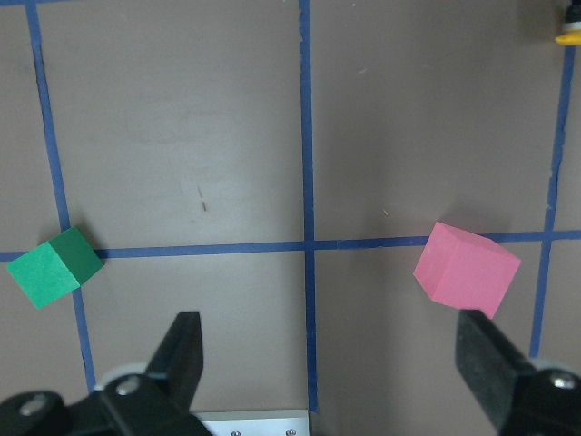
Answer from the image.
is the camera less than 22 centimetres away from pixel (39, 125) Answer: no
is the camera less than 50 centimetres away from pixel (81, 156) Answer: yes
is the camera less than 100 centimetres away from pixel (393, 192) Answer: yes
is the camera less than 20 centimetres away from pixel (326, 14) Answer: no
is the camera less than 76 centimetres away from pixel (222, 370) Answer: yes
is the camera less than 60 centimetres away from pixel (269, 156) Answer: yes
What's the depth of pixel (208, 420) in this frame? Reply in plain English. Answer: Estimated at 46 centimetres.
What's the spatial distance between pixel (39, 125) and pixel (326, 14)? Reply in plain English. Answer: Somewhere around 28 centimetres.
